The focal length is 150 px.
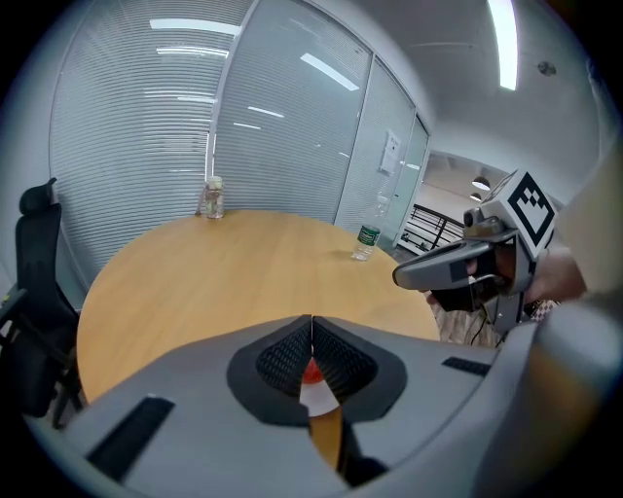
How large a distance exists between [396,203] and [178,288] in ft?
8.754

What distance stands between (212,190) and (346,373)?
687mm

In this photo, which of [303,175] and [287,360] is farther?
[303,175]

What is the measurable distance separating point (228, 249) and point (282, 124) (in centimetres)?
83.6

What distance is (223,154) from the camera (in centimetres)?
63.9

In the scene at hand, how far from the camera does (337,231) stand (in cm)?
71.6

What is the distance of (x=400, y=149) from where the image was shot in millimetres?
1563

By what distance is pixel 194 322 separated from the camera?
7.32 inches

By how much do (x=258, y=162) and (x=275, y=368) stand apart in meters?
0.960

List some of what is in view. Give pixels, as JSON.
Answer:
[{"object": "plate", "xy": [317, 397]}, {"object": "small glass jar", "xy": [212, 198]}, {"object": "apple", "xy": [311, 371]}]

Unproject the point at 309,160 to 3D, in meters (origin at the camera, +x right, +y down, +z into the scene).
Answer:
(-0.024, -0.632, 0.956)

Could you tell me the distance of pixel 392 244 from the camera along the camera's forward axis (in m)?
2.919

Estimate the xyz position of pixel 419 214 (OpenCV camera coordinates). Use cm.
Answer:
(264.4, -84.0, 313.3)

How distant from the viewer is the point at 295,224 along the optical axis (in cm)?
69.4

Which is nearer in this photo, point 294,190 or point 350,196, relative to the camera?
point 294,190

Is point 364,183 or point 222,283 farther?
point 364,183

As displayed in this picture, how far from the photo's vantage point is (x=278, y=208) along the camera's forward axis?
1.001 metres

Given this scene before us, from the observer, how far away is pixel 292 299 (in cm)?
28.6
